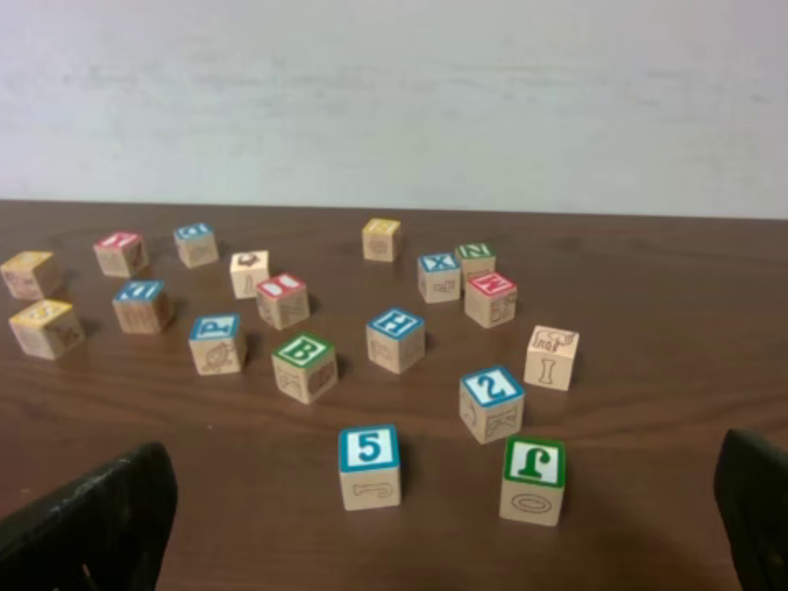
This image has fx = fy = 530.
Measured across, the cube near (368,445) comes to 29 mm.
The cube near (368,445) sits 277 mm from the camera.
